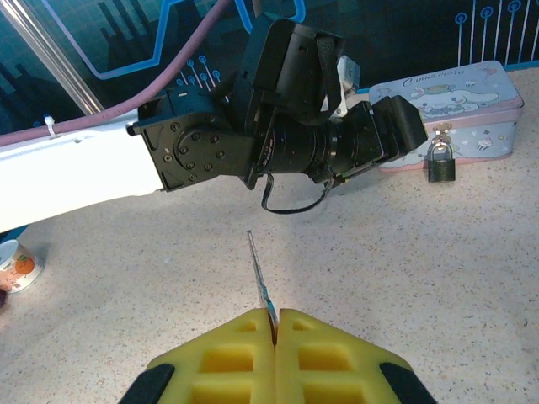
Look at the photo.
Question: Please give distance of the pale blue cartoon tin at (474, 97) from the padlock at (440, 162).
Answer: About 92 mm apart.

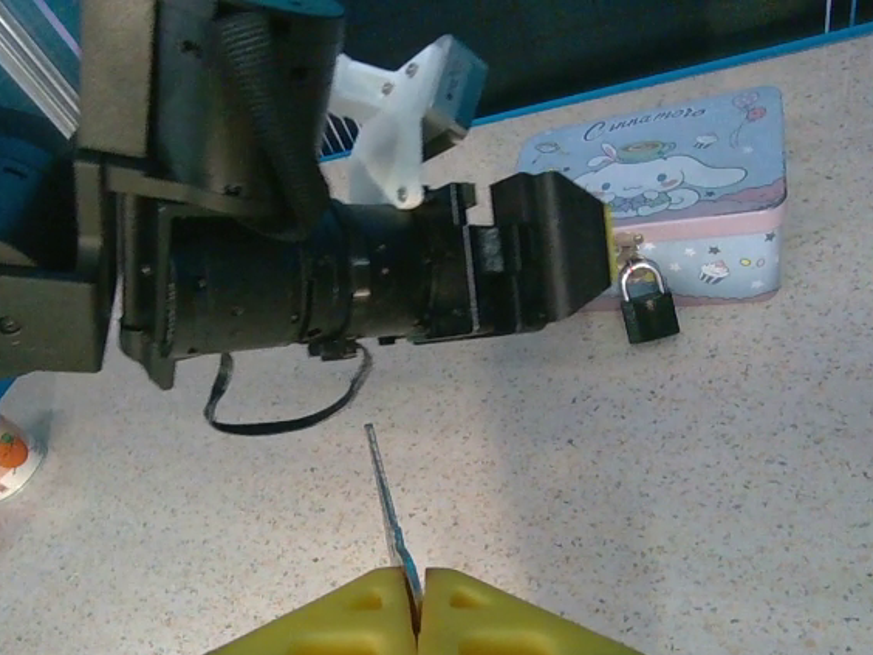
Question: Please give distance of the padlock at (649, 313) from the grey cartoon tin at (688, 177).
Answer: About 86 mm apart.

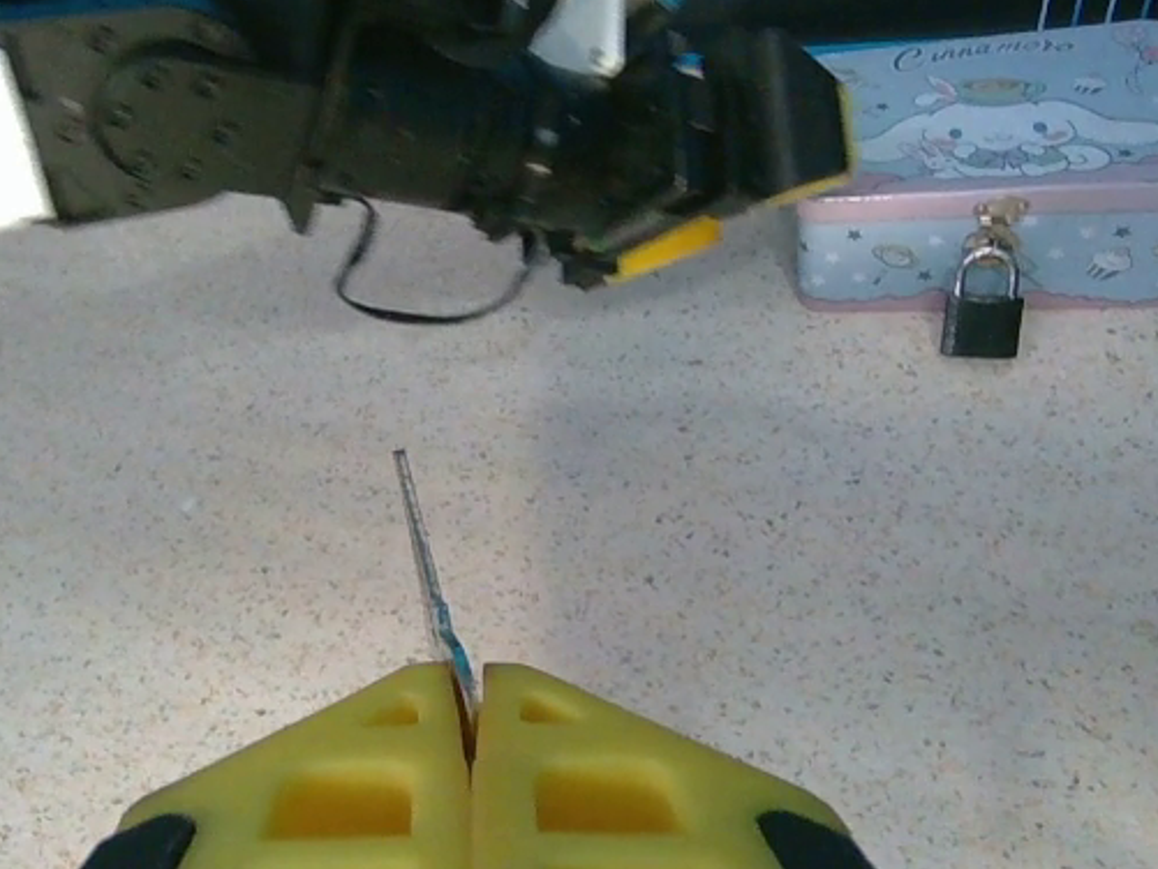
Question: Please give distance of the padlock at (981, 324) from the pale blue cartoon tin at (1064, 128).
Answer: About 95 mm apart.

